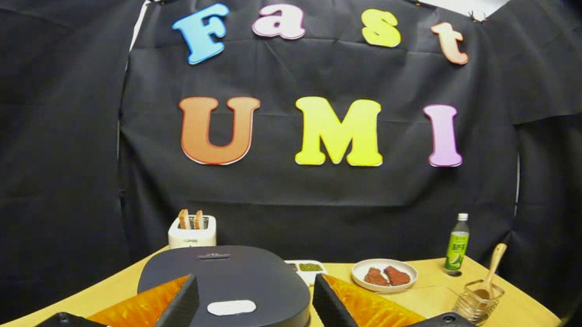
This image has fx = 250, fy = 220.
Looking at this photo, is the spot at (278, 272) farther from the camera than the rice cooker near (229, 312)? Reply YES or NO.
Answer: YES.
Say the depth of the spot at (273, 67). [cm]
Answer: 89.5 centimeters.
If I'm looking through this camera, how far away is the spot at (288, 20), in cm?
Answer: 88.8 centimeters.
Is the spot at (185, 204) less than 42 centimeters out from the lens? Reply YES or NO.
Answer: NO.
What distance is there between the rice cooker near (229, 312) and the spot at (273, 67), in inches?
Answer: 36.2 inches.
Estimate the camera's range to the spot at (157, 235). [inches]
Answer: 33.2 inches.
